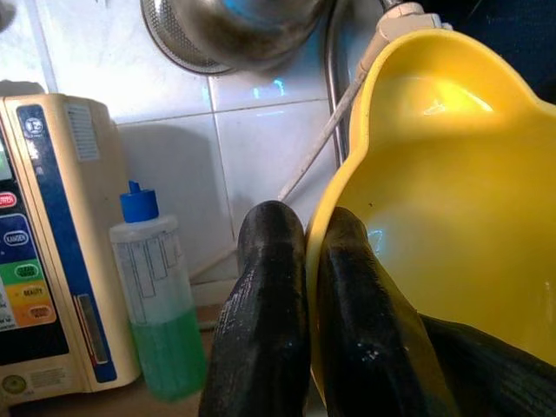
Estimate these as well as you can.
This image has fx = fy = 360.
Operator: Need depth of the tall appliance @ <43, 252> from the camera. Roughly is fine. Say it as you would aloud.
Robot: twenty-nine centimetres
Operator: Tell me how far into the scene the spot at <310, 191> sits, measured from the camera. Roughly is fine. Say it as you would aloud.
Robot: fifty-one centimetres
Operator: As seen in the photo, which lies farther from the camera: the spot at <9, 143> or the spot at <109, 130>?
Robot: the spot at <109, 130>
